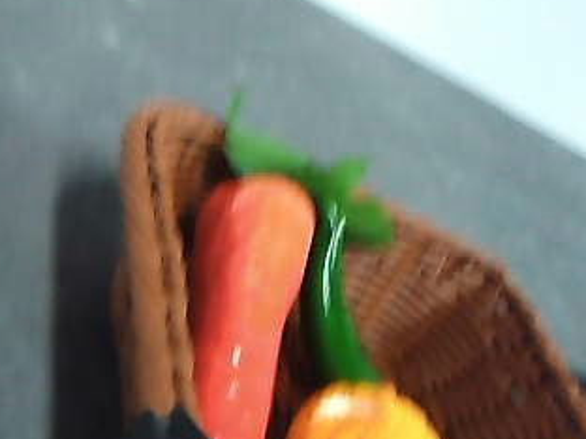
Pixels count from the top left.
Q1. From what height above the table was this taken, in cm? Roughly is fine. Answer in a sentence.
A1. It's 20 centimeters up.

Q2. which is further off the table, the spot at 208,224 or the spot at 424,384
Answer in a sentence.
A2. The spot at 208,224 is higher.

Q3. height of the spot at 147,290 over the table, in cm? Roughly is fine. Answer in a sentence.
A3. It's 6 centimeters up.

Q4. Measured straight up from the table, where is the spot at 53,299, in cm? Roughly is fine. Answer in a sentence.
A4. Its height is 0 centimeters.

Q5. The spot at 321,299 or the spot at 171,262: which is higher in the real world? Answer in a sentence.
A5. It's the spot at 171,262.

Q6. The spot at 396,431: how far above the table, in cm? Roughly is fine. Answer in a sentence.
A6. Its height is 6 centimeters.

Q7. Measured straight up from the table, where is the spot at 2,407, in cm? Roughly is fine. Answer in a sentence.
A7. Its height is 0 centimeters.

